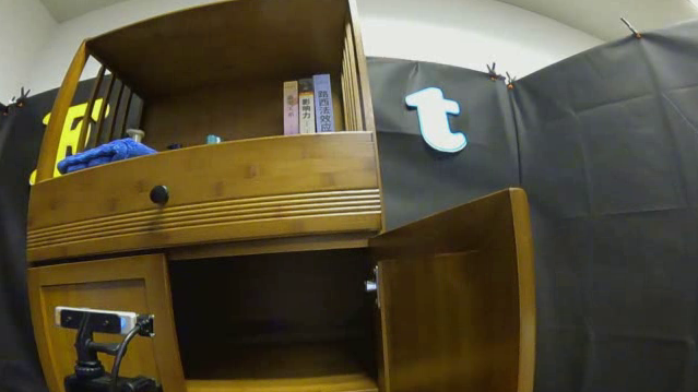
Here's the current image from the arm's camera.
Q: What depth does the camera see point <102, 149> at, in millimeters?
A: Estimated at 481 mm.
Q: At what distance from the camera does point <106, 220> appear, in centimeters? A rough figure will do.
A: Depth: 41 cm.
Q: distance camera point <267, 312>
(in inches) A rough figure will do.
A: Point <267, 312> sits about 30 in away.
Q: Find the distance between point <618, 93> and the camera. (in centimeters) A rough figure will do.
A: 79 cm from the camera.
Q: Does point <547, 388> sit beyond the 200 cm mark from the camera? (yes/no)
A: No
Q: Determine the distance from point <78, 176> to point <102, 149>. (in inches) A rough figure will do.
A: It comes to 3 in.
